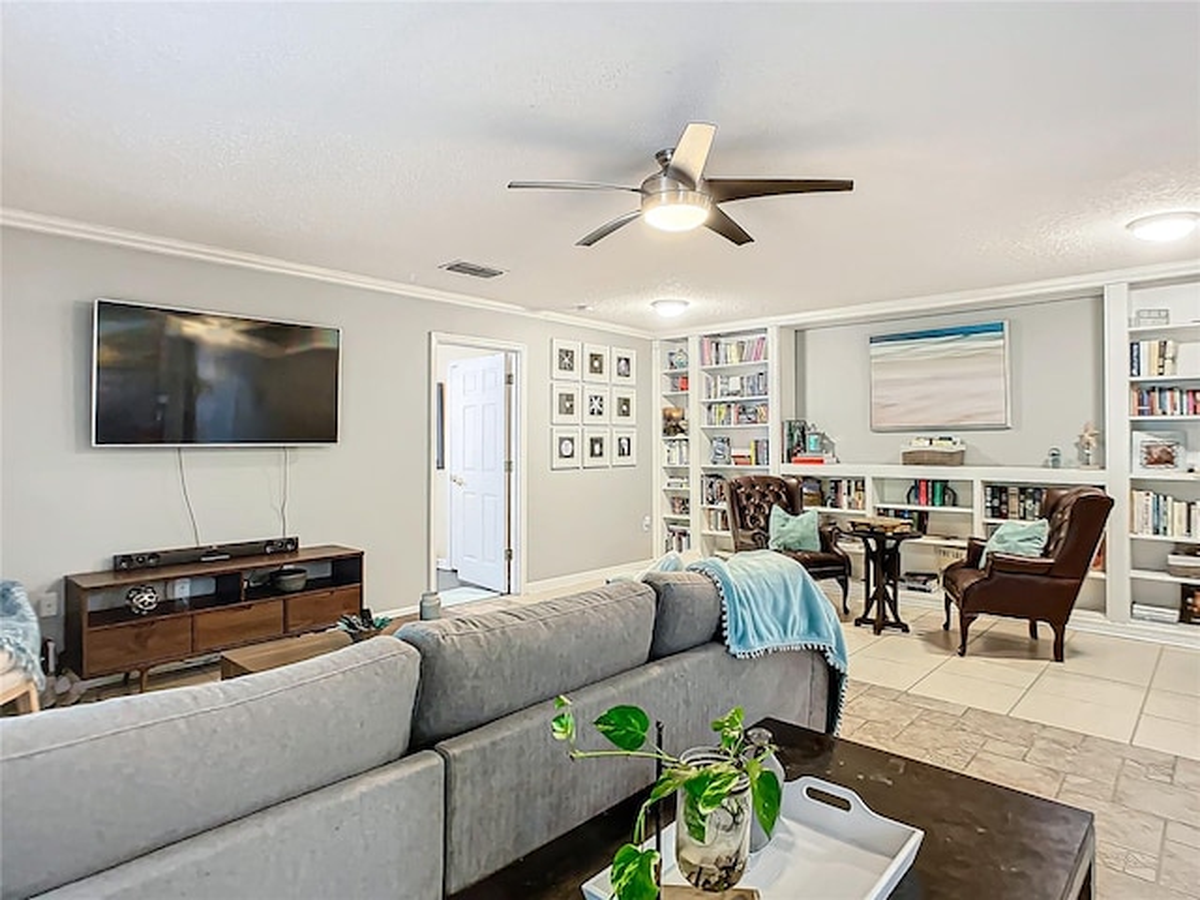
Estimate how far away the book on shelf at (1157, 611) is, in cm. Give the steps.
Opposite edges: (1131, 615), (1189, 620)
Real size ≈ 37.8 cm
Size in the image = √((1189 - 1131)² + (620 - 615)²) = 58 px
Focal length ≈ 710 px
Distance = focal length · real size / size in the image = 710 · 37.8 / 58 = 462.7 cm
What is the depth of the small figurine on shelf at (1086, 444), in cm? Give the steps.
Opposite edges: (1087, 421), (1089, 468)
Real size ≈ 32.2 cm
Size in the image = √((1089 - 1087)² + (468 - 421)²) = 47 px
Distance = focal length · real size / size in the image = 710 · 32.2 / 47 = 486.4 cm
